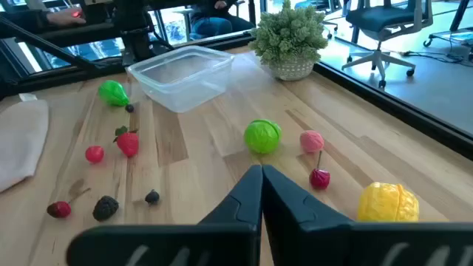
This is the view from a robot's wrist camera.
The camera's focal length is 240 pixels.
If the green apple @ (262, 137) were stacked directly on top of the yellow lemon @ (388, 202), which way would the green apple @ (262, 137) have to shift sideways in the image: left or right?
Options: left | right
right
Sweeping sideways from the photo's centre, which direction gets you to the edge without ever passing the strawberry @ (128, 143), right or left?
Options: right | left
right
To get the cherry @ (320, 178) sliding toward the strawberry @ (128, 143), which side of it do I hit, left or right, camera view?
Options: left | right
right
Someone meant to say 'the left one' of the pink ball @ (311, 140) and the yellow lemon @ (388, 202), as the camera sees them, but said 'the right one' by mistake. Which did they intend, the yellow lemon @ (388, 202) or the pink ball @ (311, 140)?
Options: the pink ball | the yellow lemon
the pink ball
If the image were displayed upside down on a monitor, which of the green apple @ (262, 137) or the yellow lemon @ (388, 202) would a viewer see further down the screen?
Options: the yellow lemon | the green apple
the green apple
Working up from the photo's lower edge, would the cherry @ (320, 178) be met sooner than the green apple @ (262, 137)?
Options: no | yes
yes
